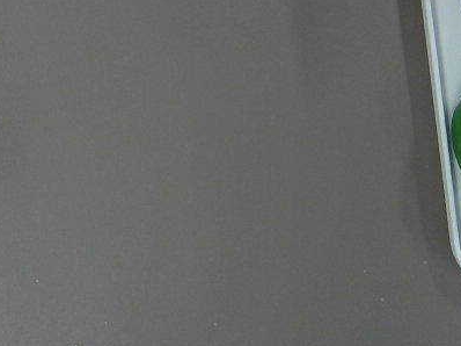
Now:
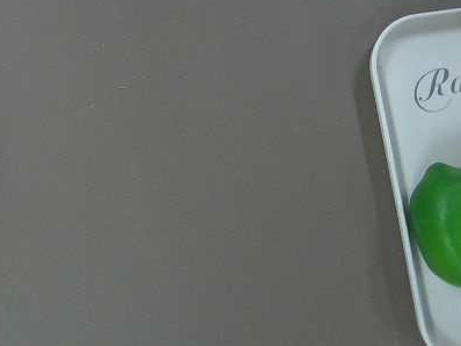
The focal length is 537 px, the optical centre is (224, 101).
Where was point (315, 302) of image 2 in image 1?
[343, 219]
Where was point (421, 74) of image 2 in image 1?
out of view
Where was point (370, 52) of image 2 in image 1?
out of view
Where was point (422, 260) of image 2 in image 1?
[460, 177]
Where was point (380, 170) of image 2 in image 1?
[421, 81]
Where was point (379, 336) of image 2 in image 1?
[408, 255]
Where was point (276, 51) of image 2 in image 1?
out of view
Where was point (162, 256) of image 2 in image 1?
[181, 165]
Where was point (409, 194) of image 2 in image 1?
[452, 107]
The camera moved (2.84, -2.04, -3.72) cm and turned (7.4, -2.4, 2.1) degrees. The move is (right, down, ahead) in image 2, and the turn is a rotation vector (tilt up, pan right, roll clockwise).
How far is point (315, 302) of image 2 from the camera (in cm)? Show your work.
In image 1: (343, 219)
Lens distortion: small
Corrected for the turn = (343, 219) rotated by (-7.4, 2.4, -2.1) degrees = (378, 291)
Shift in x = 378 - 315 = 63 px
Pixels from centre = 378 - 224 = 154 px
Depth = (focal length * move right - pixels from centre * move ahead) / shift = (537 * 2.84 - 154 * (-3.72)) / 63 = (1525.08 - (-572.88)) / 63 = 2097.96 / 63 = 33.3 cm
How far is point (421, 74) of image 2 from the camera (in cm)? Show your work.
In image 1: out of view, so can't triangulate
Depth by eye ~ 35.5 cm
